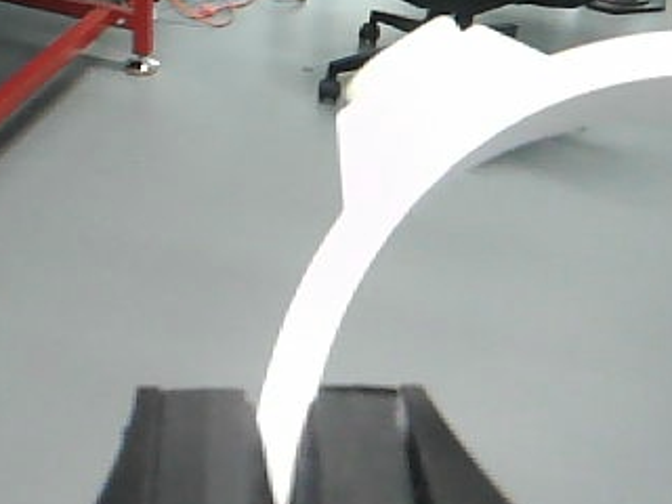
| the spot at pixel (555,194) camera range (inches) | 93.0 |
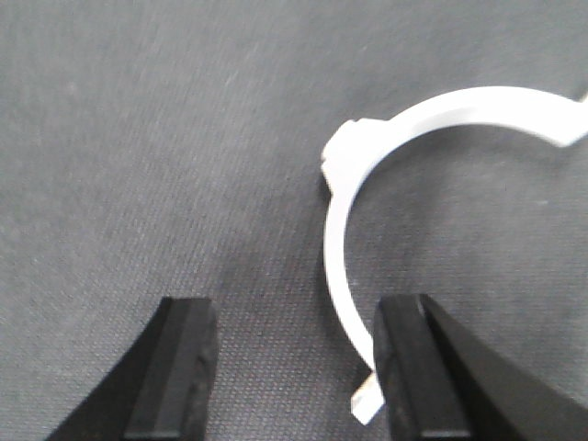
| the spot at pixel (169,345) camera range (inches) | 3.5 |
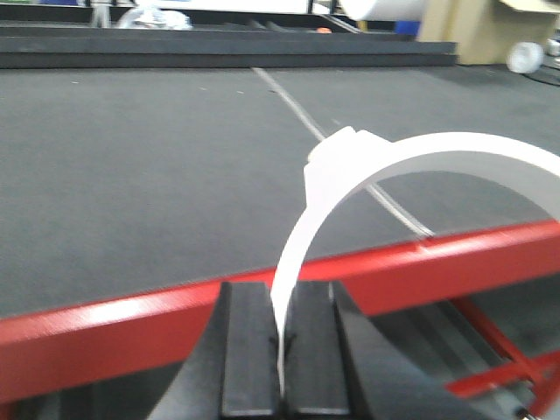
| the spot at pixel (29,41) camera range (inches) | 40.7 |
